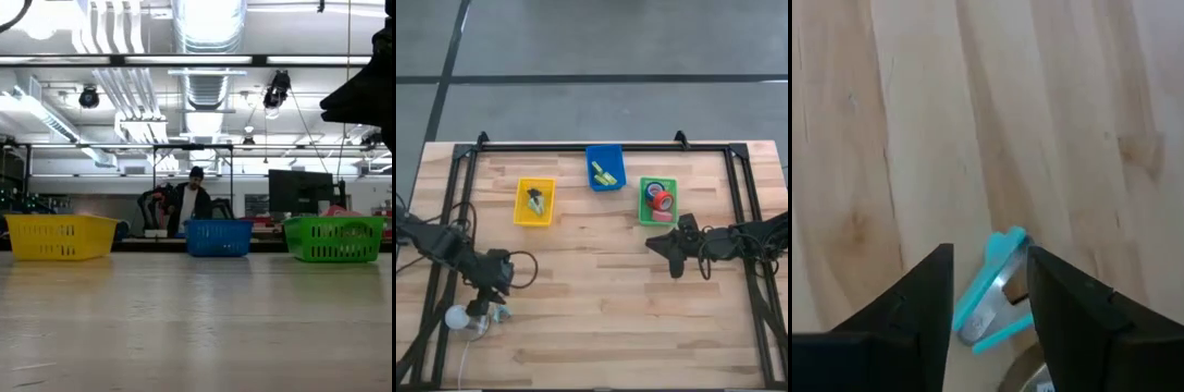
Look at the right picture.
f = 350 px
- the teal staple remover at [991, 296] vs pixel [913, 286] nearer: pixel [913, 286]
- pixel [1182, 224] z-depth: 22.7 centimeters
- straight-line distance the teal staple remover at [991, 296] to pixel [947, 74]: 10.9 centimeters
- pixel [983, 100]/pixel [815, 265] closer to camera: pixel [815, 265]
- pixel [983, 148] ↔ pixel [983, 100] distance: 2.5 centimeters
- range pixel [913, 286] to pixel [815, 265]: 8.3 centimeters
- closest between pixel [793, 93] and pixel [947, 74]: pixel [793, 93]
- depth to pixel [983, 148]: 17.7 centimeters
